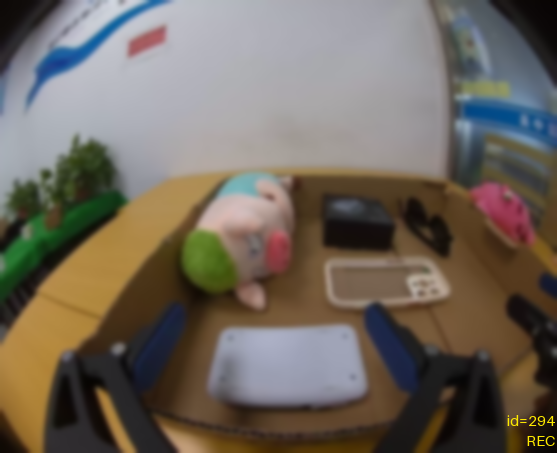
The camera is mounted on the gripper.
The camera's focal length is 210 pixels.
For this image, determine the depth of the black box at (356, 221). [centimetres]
26.8
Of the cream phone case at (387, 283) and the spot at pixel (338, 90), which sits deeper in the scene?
spot at pixel (338, 90)
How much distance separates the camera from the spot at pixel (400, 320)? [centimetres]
17.7
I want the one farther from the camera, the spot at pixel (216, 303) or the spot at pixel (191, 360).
spot at pixel (216, 303)
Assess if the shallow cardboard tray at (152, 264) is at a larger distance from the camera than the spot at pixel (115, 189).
No.
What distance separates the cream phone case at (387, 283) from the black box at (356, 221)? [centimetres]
9.0
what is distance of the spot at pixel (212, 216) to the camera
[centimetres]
19.9
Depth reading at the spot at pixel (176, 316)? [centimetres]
9.4
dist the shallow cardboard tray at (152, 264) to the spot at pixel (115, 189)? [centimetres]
113.1
